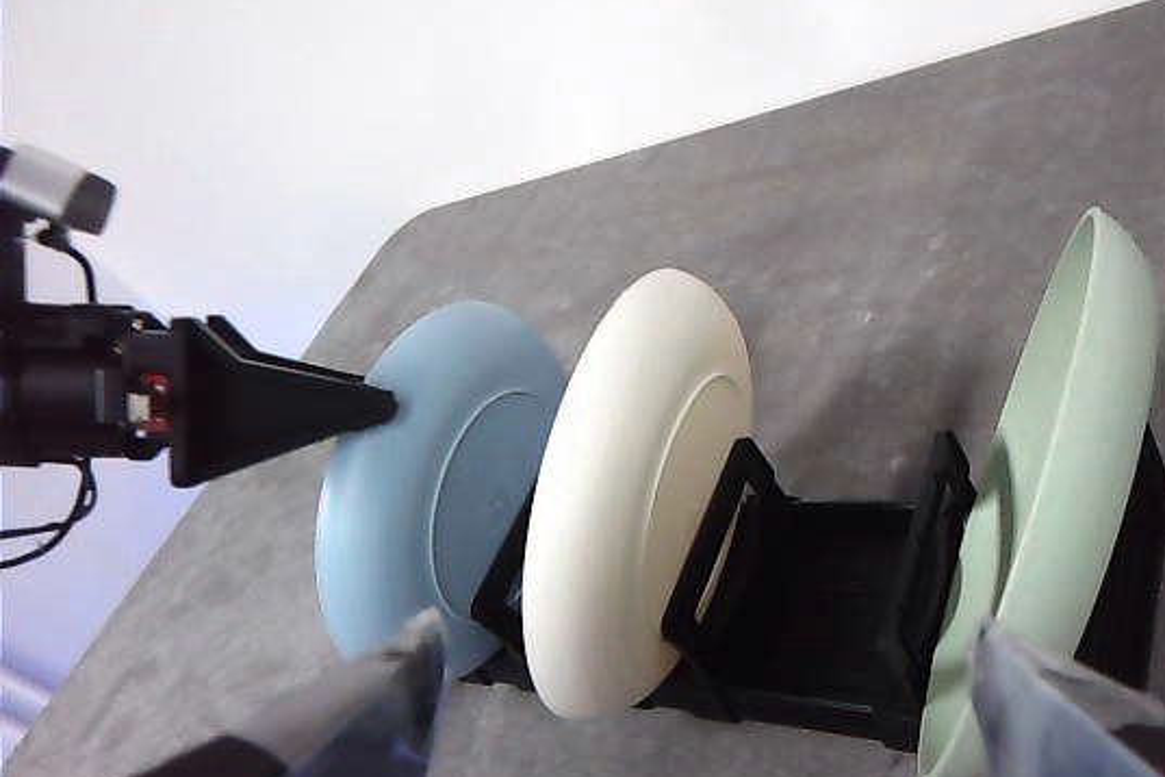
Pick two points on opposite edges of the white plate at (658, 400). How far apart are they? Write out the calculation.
True span ≈ 18.4 cm
Edge pixels: (560, 715), (698, 280)
Apparent span = √((698 − 560)² + (715 − 280)²) = 456 px
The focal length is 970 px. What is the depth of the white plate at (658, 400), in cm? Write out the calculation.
Distance from the camera = focal length × true span ÷ apparent span = 970 × 18.4 ÷ 456 = 39.1 cm
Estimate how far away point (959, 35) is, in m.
0.71
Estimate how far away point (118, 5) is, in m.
0.97
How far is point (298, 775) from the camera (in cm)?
9.1
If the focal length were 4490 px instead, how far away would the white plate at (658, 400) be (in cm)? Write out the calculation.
Distance from the camera = focal length × true span ÷ apparent span = 4490 × 18.4 ÷ 456 = 181.2 cm
